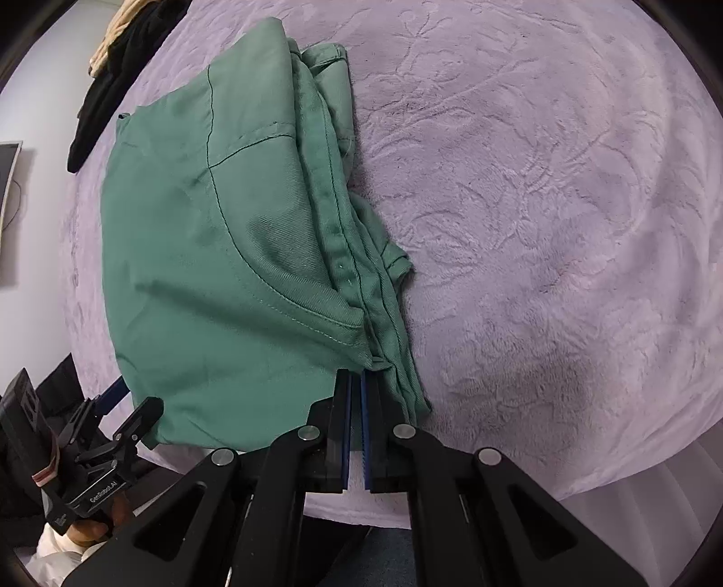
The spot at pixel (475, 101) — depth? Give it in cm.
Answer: 10.7 cm.
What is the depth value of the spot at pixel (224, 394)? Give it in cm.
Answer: 15.2 cm.
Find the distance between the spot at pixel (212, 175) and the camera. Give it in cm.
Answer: 12.6 cm.
